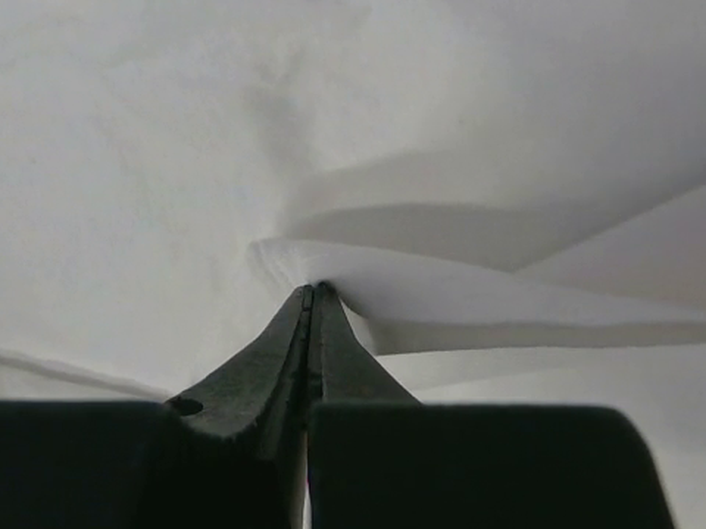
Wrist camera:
<question>In this picture, how far from the camera is point (590,371)?</question>
<answer>17.2 centimeters</answer>
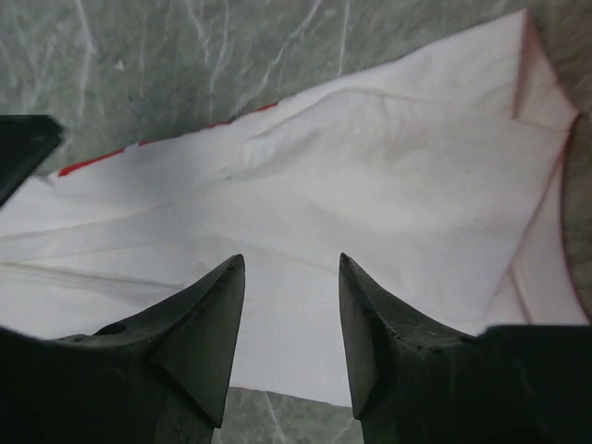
<question>In this picture, how far from the camera is point (191,64)?</question>
<answer>30.0 centimeters</answer>
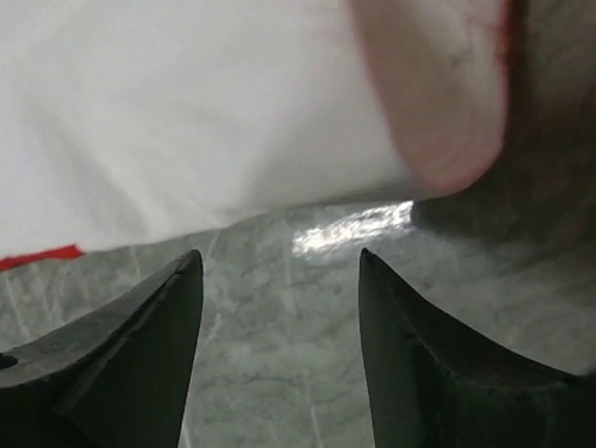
<question>In this picture, how far from the camera is point (571,237)?</question>
<answer>14.1 centimeters</answer>
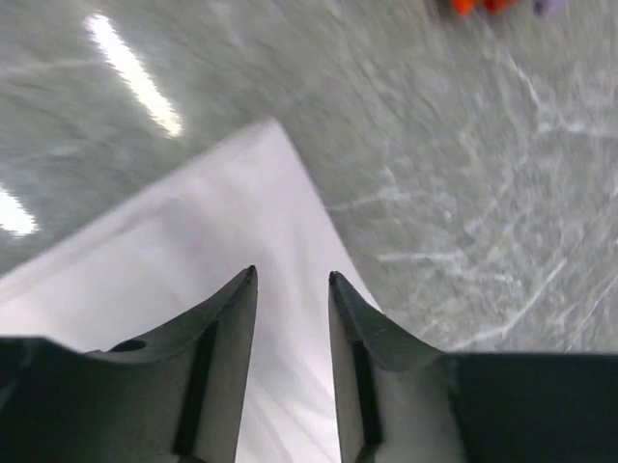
<question>In this picture, how far from the camera is point (436,213)?</question>
<answer>27.9 centimeters</answer>
